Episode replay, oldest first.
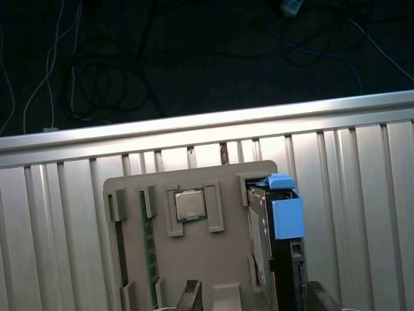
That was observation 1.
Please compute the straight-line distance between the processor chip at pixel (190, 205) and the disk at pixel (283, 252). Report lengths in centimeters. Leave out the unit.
16.2
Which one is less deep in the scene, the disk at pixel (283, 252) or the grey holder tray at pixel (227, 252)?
disk
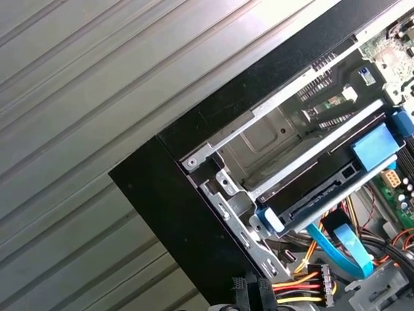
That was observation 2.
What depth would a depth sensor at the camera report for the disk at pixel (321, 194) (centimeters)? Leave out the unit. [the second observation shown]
19.2
